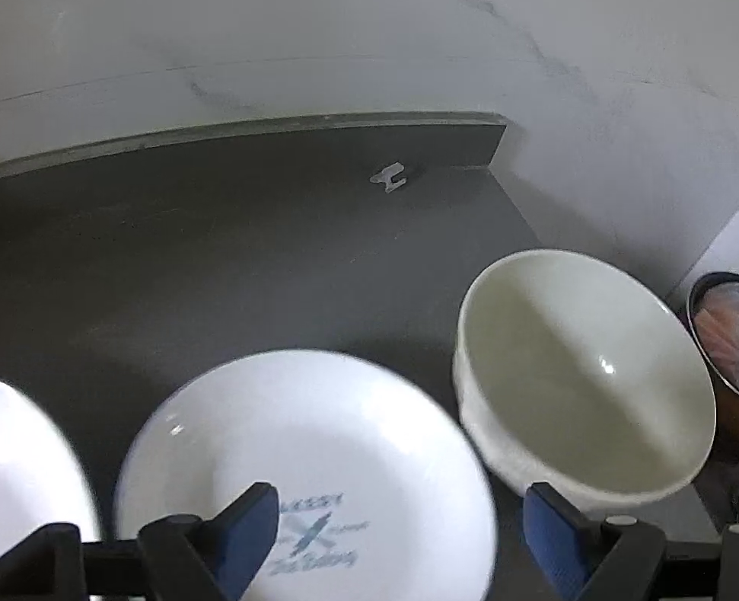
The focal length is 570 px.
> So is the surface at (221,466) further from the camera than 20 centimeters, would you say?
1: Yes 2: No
1
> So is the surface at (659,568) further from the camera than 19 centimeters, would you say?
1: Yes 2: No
2
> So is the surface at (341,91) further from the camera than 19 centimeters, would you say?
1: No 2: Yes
2
